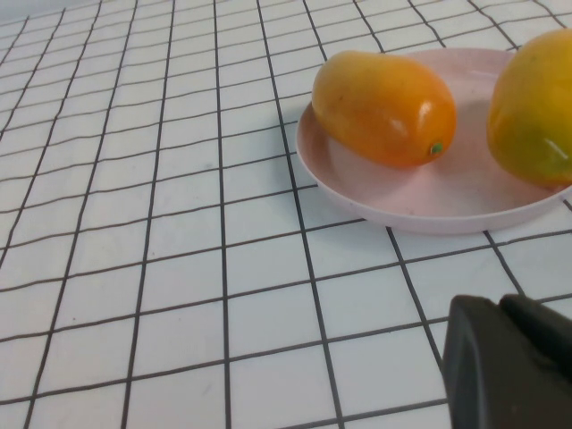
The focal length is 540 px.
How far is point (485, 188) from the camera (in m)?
0.305
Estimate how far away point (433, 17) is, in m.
0.480
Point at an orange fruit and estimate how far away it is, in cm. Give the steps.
Pixel: (384, 107)
Edge pixels: (370, 160), (398, 56)
Apparent size = sqrt((398 - 370)^2 + (160 - 56)^2) = 108 px
Real size ≈ 6.2 cm
Depth = focal length * real size / apparent size = 540 * 6.2 / 108 = 31.0 cm
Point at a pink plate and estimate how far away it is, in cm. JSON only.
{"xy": [429, 210], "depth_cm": 30.1}
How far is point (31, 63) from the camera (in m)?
0.570
